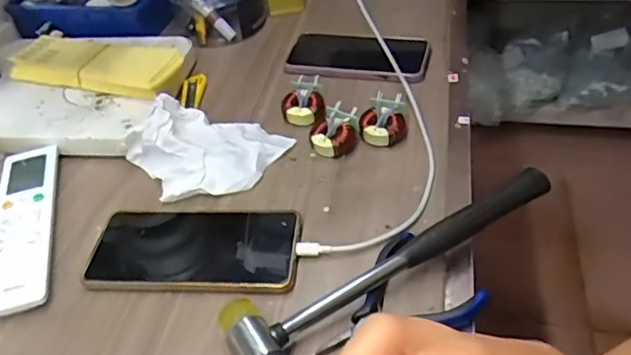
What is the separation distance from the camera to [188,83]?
2.068 ft

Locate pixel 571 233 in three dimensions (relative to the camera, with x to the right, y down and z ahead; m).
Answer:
(0.697, 0.151, 1.583)

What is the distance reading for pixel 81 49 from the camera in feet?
2.009

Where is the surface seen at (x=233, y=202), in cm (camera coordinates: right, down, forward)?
(-7.1, 2.1, 48.9)

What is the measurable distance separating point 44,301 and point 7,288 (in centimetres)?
2.9

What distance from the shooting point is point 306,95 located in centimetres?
57.3

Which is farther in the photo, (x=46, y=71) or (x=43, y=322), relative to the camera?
(x=46, y=71)

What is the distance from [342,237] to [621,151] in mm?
1322

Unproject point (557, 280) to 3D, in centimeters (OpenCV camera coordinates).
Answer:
(65.8, 27.8, 158.3)

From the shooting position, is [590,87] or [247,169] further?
[590,87]

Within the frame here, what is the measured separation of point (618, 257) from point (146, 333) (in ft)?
4.901

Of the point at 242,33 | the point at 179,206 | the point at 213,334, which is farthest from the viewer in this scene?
the point at 242,33

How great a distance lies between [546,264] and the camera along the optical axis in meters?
1.588

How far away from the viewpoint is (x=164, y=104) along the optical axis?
1.777 ft

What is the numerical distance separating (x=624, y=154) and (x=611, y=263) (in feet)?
0.973

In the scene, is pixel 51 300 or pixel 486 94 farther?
pixel 486 94

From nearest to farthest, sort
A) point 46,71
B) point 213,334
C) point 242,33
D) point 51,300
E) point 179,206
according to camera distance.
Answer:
point 213,334 → point 51,300 → point 179,206 → point 46,71 → point 242,33

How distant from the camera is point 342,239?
460 mm

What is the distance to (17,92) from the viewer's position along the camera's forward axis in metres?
0.614

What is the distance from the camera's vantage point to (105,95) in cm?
59.0

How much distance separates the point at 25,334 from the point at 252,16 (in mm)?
444

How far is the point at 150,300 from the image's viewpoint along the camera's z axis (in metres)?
0.433

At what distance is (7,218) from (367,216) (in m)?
0.301
